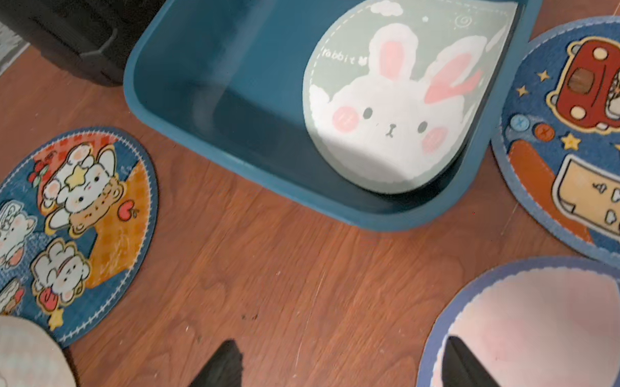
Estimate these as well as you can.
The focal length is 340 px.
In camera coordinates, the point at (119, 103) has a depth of 346 mm.
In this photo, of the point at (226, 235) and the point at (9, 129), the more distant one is the point at (9, 129).
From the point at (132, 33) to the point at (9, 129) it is 175 mm.
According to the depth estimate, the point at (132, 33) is 307 mm from the camera.
